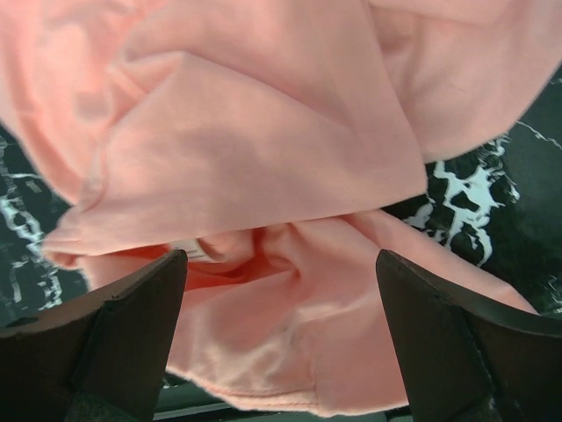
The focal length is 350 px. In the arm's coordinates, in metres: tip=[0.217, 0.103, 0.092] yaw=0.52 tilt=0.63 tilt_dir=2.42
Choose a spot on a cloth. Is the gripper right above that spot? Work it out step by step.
Cloth: pixel (250, 127)
Spot straight below the gripper: (297, 230)
Error right in the picture ≈ -0.025 m
Error up in the picture ≈ 0.055 m
Picture right, in the arm's axes = (cos(yaw), sin(yaw)) = (cos(0.52), sin(0.52)) = (0.868, 0.497)
Picture up, in the arm's axes = (-sin(yaw), cos(yaw)) = (-0.497, 0.868)
Move = error right × picture right + error up × picture up = -0.025 × (0.868, 0.497) + 0.055 × (-0.497, 0.868) = (-0.049, 0.035) m
New position = tip + move = (0.217, 0.103) + (-0.049, 0.035) = (0.168, 0.138) m
Length of the move = √((-0.049)² + 0.035²) = 0.060 m
Lined up (within 0.02 m)? 0.060 ≥ 0.02, so no
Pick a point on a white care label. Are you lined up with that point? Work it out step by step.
White care label: pixel (202, 255)
Spot straight below the gripper: (297, 230)
Error right in the picture ≈ -0.050 m
Error up in the picture ≈ -0.013 m
Picture right, in the arm's axes = (cos(yaw), sin(yaw)) = (cos(0.52), sin(0.52)) = (0.868, 0.497)
Picture up, in the arm's axes = (-sin(yaw), cos(yaw)) = (-0.497, 0.868)
Move = error right × picture right + error up × picture up = -0.050 × (0.868, 0.497) + (-0.013) × (-0.497, 0.868) = (-0.037, -0.036) m
New position = tip + move = (0.217, 0.103) + (-0.037, -0.036) = (0.180, 0.067) m
Length of the move = √((-0.037)² + (-0.036)²) = 0.052 m
Lined up (within 0.02 m)? 0.052 ≥ 0.02, so no
